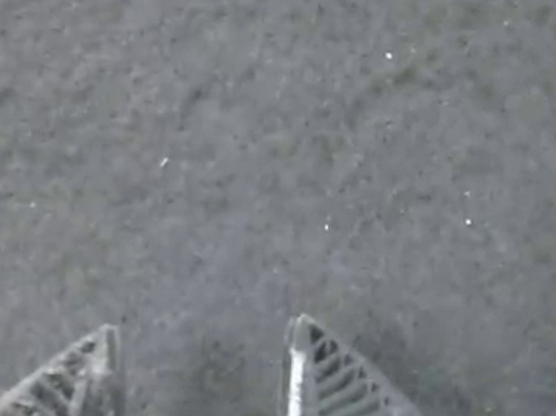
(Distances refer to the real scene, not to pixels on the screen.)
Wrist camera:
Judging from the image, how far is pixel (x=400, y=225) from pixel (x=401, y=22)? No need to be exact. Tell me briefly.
Close to 4 cm.
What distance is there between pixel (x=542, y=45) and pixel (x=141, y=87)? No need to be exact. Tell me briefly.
Best guess: 9 cm.
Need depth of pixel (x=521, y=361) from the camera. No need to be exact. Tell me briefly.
15 cm or so.
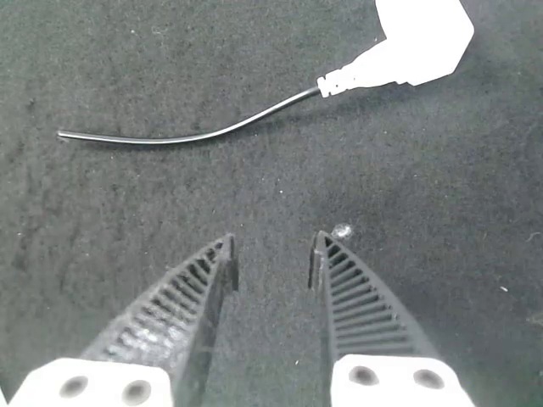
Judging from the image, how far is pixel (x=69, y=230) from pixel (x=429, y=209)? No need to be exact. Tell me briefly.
Close to 16 cm.
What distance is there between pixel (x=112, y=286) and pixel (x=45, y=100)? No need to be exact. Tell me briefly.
Best guess: 11 cm.
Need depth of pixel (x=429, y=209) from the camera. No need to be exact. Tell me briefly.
16 cm or so.
